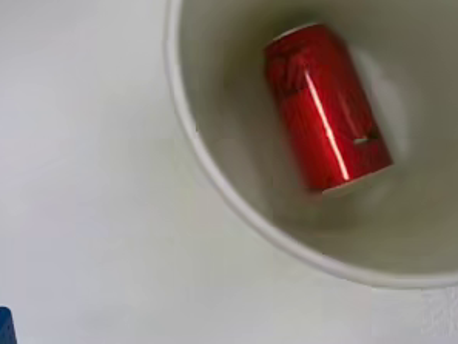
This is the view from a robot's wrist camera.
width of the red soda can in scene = 60 mm
